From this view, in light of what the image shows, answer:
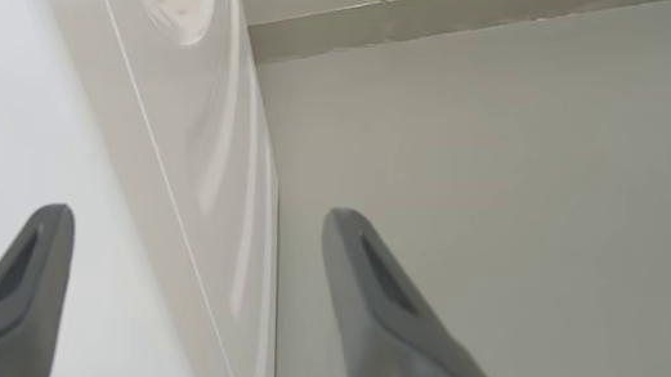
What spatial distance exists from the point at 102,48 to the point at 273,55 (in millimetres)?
751

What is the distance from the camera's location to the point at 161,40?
29.3 centimetres

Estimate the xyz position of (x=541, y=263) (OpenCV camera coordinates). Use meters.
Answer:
(0.178, 0.065, 0.631)

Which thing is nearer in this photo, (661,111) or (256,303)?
(256,303)

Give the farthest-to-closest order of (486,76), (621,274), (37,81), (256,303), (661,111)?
1. (486,76)
2. (661,111)
3. (621,274)
4. (256,303)
5. (37,81)

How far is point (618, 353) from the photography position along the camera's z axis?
554mm

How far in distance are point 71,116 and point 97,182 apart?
29 millimetres

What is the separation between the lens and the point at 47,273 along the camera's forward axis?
0.084 metres

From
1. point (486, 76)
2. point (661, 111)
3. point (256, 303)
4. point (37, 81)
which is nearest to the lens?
point (37, 81)

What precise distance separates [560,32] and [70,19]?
834mm

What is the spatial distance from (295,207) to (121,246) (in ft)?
1.606

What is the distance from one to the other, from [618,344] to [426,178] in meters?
0.247

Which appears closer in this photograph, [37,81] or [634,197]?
[37,81]

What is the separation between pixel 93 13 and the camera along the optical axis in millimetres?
208

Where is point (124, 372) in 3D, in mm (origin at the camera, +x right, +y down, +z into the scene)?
(-97, 87, 289)

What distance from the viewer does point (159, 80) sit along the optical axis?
0.924ft

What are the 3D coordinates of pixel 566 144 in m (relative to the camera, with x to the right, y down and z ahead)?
(0.240, -0.049, 0.747)

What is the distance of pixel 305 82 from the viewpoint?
2.992 ft

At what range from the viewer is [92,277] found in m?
0.248

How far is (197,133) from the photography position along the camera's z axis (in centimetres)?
35.8

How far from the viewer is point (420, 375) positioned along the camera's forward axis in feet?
0.256

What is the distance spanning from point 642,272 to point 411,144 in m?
0.265

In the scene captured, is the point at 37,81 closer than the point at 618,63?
Yes
